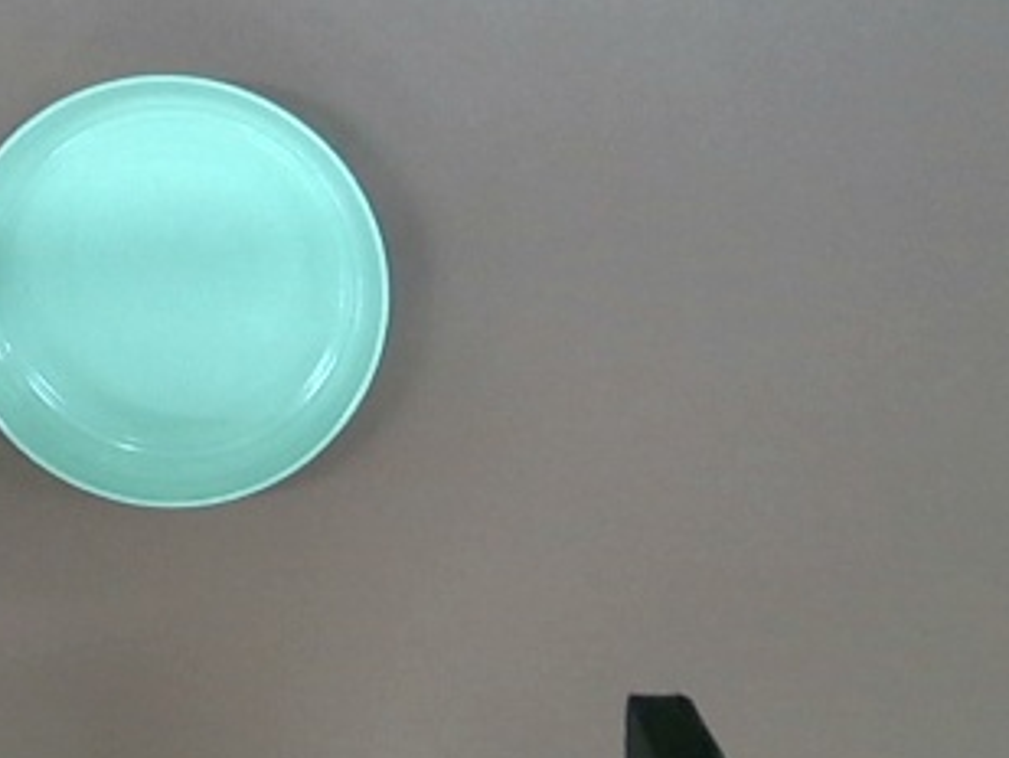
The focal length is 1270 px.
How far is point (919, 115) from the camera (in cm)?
57.5
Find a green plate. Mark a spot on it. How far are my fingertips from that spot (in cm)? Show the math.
Where the fingertips would meet: pixel (253, 720), depth ≈ 16.4 cm
Green plate: pixel (171, 292), depth ≈ 58.9 cm
Forward = object depth - fingertip depth = 58.9 - 16.4 = 42.5 cm
Right of the fingertips ≈ -6.6 cm
Down from the fingertips ≈ -4.5 cm
Straight-line distance = √(forward² + right² + down²) = √(42.5² + (-6.6)² + (-4.5)²) = 43.2 cm
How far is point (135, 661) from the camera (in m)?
0.62
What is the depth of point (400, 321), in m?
0.59
